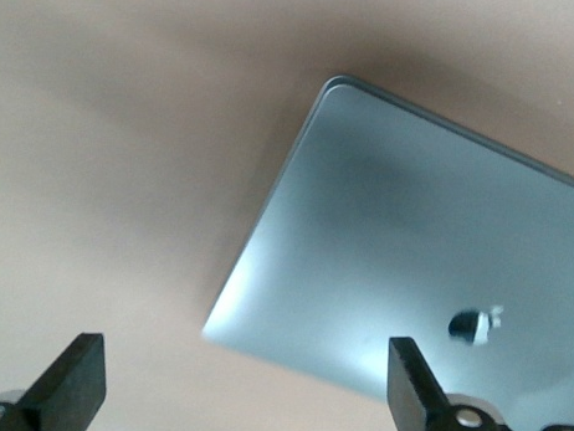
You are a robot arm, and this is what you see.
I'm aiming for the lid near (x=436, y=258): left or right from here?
Right
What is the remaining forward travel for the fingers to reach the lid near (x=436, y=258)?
~125 mm
